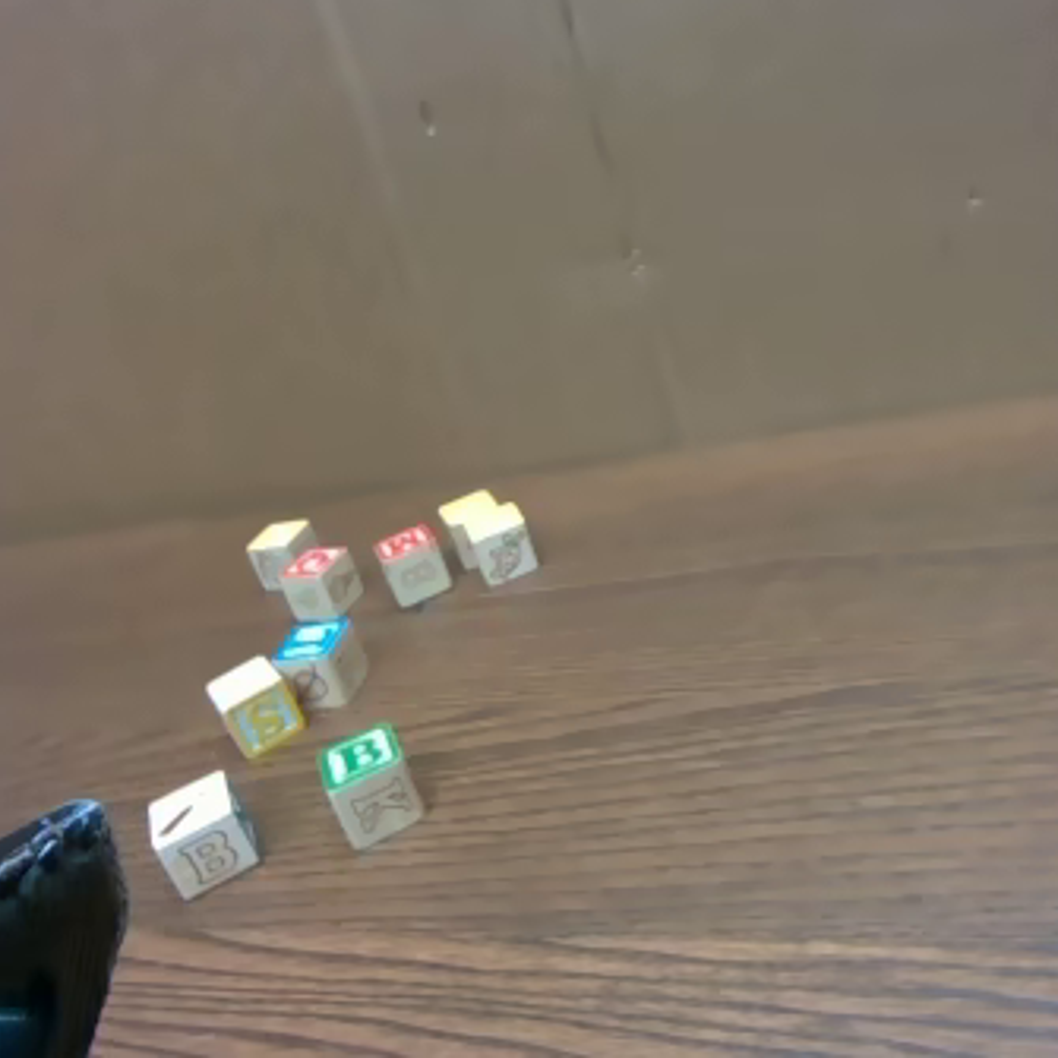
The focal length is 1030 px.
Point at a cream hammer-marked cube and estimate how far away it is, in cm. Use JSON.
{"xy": [320, 658], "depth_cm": 47.5}
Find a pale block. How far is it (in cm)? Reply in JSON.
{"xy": [412, 554], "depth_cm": 54.8}
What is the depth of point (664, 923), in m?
0.322
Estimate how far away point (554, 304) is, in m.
0.636
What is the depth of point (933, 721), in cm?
37.1
